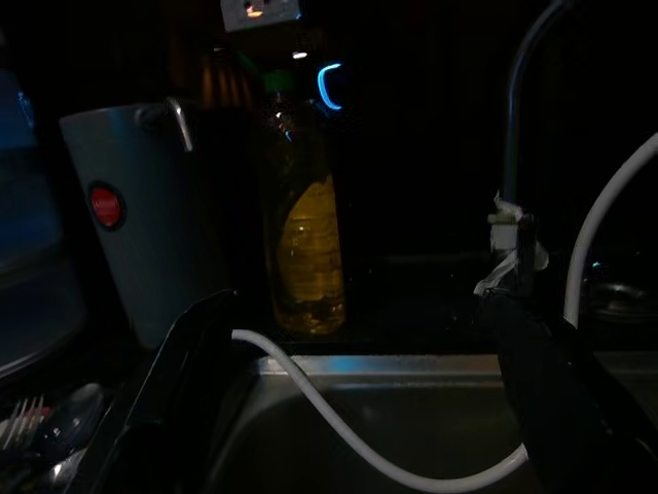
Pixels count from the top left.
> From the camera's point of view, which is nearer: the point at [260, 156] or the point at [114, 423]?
Pretty sure it's the point at [114, 423].
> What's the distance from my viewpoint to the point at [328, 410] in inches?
I'd say 14.7 inches.
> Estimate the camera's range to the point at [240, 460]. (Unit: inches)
Roughly 13.3 inches from the viewpoint.
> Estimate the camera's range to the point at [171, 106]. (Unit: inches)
Roughly 11.3 inches from the viewpoint.
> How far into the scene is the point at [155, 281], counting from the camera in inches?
Close to 15.8 inches.
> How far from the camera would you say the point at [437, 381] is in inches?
Estimated at 15.1 inches.
